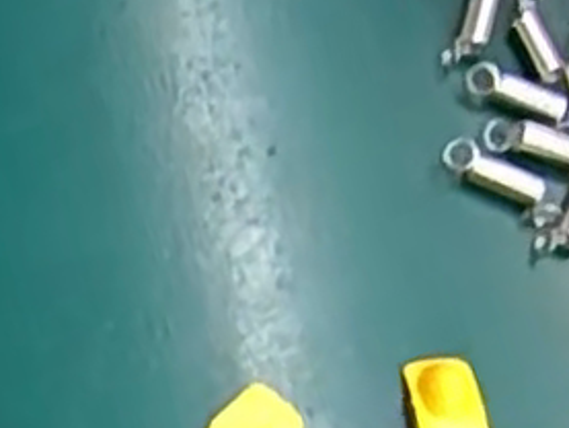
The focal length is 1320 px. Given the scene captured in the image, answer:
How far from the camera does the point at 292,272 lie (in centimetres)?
28.1

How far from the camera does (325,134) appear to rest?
0.297 m

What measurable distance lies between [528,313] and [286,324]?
0.053 metres

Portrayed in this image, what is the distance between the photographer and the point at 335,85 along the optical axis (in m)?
0.302

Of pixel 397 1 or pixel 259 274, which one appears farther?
pixel 397 1

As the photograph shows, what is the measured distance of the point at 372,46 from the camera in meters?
0.307

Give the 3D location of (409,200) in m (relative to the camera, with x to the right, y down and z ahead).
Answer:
(0.027, -0.003, 0.294)

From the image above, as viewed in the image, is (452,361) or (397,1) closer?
(452,361)

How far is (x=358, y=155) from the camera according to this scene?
0.972 feet

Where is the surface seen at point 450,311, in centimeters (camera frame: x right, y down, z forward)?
(3.5, 2.1, 28.5)

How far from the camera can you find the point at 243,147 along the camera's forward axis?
11.45 inches

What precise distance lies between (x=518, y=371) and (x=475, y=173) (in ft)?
0.144

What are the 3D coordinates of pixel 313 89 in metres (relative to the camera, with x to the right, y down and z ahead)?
(0.006, -0.028, 0.301)

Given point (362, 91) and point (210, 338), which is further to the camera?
point (362, 91)

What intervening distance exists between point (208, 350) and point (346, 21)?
0.086 meters

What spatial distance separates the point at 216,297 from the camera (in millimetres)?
276

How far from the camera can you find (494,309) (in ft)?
0.941

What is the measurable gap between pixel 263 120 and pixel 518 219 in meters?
0.059

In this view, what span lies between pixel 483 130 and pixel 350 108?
0.030m

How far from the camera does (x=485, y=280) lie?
0.289m

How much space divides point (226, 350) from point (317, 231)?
34 mm
